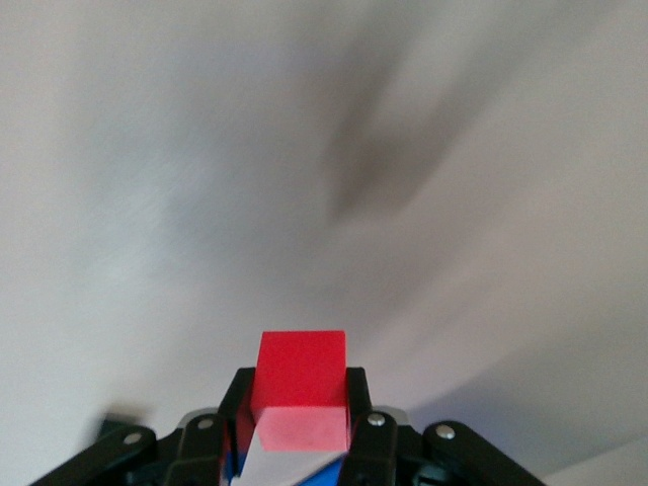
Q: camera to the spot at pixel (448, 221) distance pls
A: 23.1 cm
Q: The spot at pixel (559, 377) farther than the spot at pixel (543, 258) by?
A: 9.9 cm
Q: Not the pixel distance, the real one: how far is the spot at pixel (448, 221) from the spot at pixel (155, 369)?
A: 25.4 cm
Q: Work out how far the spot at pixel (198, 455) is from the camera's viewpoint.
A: 9.7 cm
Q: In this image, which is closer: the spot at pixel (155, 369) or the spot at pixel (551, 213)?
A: The spot at pixel (551, 213)
